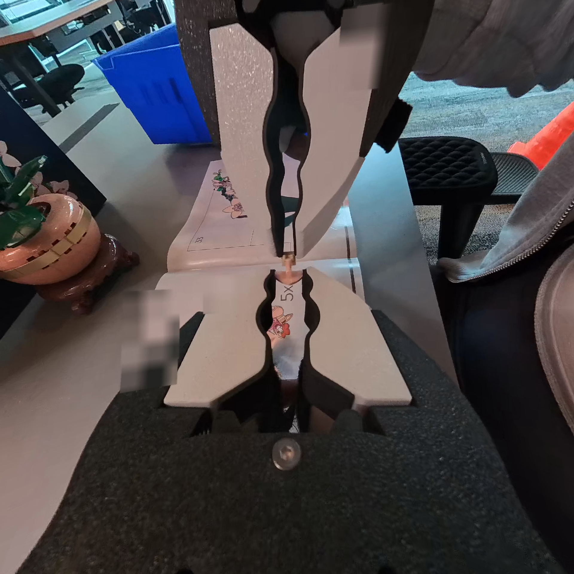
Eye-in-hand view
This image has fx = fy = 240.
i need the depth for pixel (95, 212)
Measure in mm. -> Approximately 308 mm.
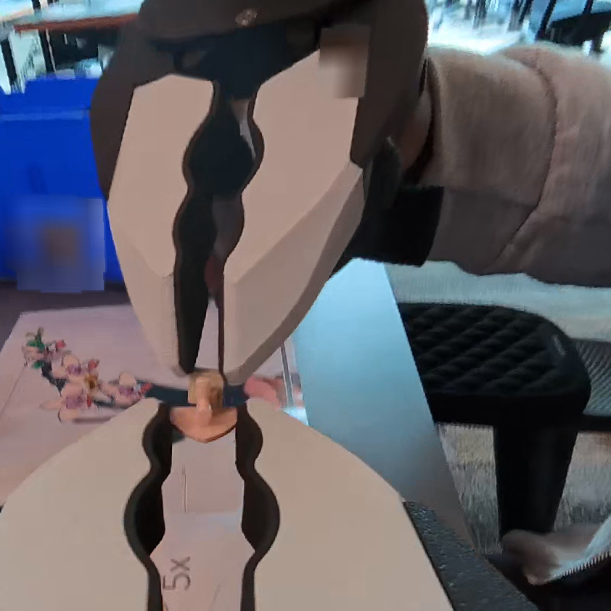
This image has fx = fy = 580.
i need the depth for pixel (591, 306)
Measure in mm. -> Approximately 1871 mm.
